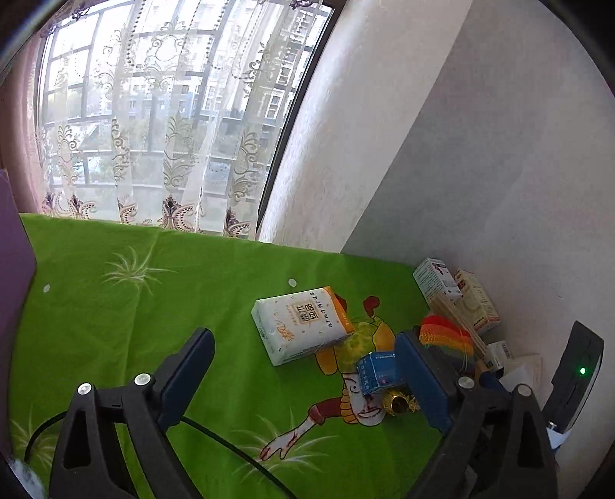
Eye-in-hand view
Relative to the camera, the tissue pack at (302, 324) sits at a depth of 7.0 in.
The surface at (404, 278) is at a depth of 12.5 in.
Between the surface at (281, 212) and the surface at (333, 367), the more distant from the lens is the surface at (281, 212).
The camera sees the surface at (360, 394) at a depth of 7.1 in.
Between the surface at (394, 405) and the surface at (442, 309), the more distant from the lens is the surface at (442, 309).
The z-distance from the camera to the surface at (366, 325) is 9.3 in.
